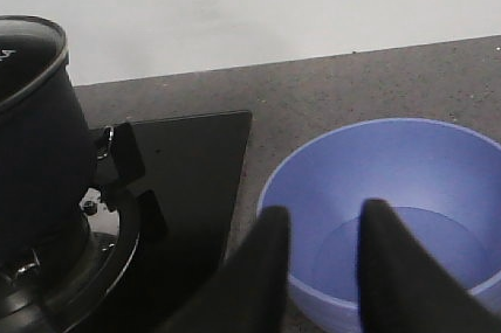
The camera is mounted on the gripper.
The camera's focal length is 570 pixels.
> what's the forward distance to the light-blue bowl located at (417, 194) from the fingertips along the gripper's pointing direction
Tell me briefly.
Roughly 23.3 cm.
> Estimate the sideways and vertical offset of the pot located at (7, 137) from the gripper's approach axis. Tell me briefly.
You'd move 16.1 cm to the left and 5.6 cm down.
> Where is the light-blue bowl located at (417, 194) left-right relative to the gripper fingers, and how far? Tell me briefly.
Something like 6.3 cm to the right.
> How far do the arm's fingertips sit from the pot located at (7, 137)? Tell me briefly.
Something like 24.0 cm.
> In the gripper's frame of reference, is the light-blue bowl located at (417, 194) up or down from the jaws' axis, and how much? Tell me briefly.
It's 13.0 cm down in the gripper's frame.
